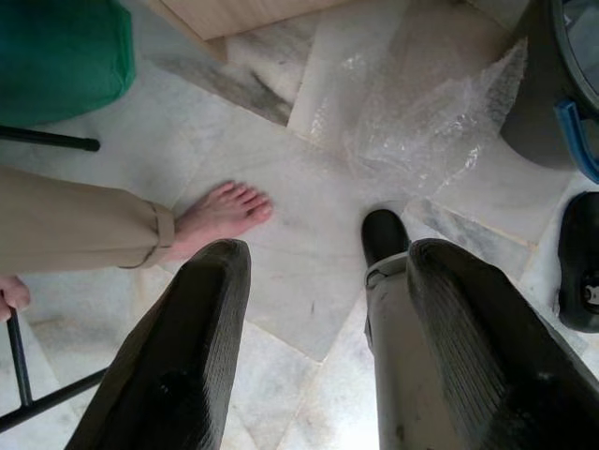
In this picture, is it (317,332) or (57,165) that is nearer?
(317,332)

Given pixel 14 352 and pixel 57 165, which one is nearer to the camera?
pixel 14 352

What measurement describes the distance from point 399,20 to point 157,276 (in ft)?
1.903

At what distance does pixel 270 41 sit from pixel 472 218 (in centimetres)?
42.4

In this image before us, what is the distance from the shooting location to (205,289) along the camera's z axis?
0.230 feet

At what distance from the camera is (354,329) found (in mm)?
607

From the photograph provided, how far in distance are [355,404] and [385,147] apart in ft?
1.351

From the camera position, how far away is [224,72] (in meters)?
0.634

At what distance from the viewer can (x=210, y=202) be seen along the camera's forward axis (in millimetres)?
636

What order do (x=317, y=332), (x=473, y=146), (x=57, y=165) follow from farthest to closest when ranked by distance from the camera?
1. (x=57, y=165)
2. (x=317, y=332)
3. (x=473, y=146)

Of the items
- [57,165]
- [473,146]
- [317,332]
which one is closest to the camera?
[473,146]

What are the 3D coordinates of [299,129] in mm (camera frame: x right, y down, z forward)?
(-7, -155, 613)

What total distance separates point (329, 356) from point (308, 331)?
53mm

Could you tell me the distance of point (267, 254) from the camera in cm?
63.3

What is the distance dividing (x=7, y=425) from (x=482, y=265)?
66.8 centimetres

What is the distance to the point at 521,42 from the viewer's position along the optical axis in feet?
1.077

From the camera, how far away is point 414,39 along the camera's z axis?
566 mm

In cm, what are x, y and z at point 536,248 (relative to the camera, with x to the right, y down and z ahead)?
(34.0, 3.4, 54.9)

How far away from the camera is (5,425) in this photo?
0.510 meters

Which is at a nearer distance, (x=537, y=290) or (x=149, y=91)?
(x=537, y=290)

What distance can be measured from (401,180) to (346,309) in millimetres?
221

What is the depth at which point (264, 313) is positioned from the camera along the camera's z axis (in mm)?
637

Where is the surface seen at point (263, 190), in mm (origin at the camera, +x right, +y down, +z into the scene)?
(-66, -58, 631)
